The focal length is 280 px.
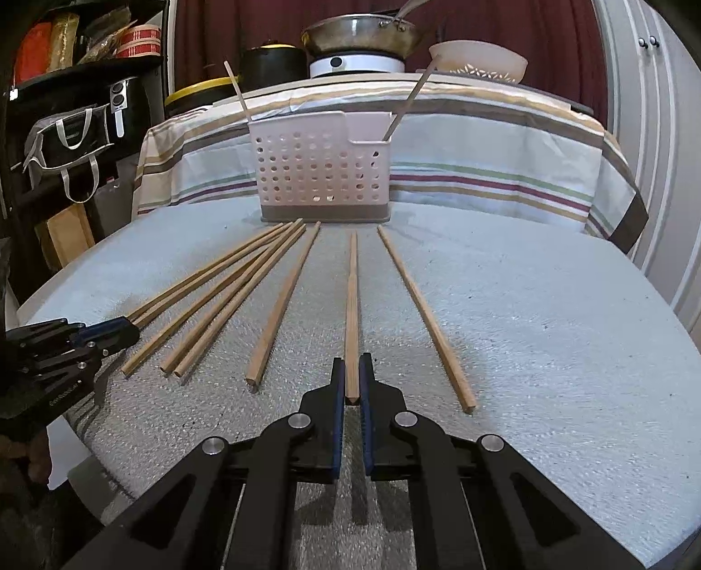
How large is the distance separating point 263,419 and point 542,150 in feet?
1.81

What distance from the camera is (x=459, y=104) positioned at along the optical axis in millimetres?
382

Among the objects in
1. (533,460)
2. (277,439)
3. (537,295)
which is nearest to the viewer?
(277,439)

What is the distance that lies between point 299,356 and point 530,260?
0.26 meters

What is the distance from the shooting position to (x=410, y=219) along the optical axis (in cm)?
35.7

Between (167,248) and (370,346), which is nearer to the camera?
(370,346)

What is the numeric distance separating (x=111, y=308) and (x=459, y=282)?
34.8 centimetres

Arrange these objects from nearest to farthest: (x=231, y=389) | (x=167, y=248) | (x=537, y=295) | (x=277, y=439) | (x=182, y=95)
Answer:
1. (x=277, y=439)
2. (x=231, y=389)
3. (x=537, y=295)
4. (x=167, y=248)
5. (x=182, y=95)

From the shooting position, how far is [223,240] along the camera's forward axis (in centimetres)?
32.7

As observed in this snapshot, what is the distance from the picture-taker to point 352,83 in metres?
0.46

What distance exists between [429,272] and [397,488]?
18.4 cm

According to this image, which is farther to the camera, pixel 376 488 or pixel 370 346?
pixel 370 346

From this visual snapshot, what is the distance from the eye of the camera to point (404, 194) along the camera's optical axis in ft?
1.65

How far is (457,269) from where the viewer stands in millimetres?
245

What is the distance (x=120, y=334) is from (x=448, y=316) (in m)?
0.25

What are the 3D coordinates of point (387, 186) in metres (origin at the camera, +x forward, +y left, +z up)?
(0.335, -0.047, 0.125)

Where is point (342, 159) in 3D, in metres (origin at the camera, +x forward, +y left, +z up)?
(0.313, 0.009, 0.152)

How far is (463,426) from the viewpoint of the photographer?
0.388ft

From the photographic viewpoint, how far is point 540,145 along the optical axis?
1.190ft

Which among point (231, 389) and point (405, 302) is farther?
point (405, 302)

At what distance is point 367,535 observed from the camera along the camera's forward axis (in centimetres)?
7.8

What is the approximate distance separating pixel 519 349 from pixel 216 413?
0.629ft

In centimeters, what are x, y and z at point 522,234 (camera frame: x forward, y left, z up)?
(32.0, -23.2, 7.1)
